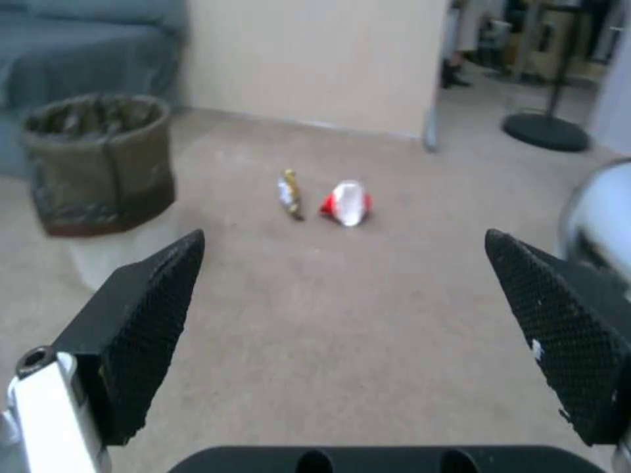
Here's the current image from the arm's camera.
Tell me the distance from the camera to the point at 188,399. Approximately 49.6 cm.
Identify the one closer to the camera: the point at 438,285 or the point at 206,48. The point at 438,285.
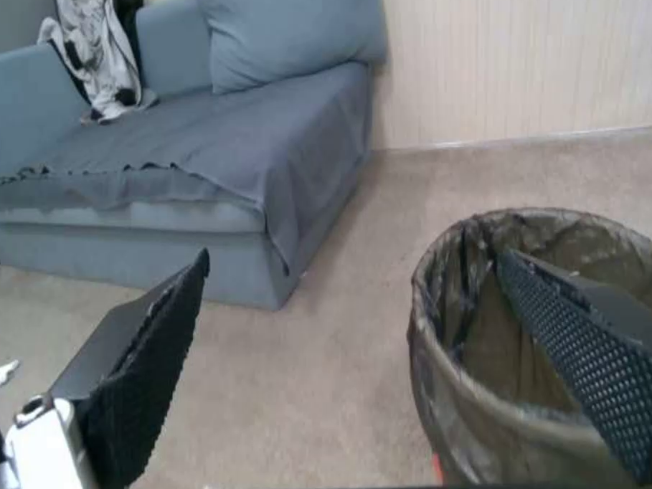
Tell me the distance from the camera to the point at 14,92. Approximately 138.0 cm.
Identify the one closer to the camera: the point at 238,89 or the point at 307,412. The point at 307,412.
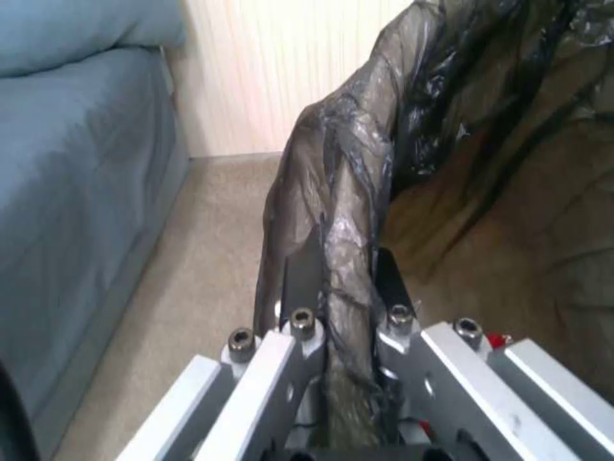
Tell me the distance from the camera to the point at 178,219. Approximately 79.4 cm.
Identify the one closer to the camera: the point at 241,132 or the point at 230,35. The point at 230,35.
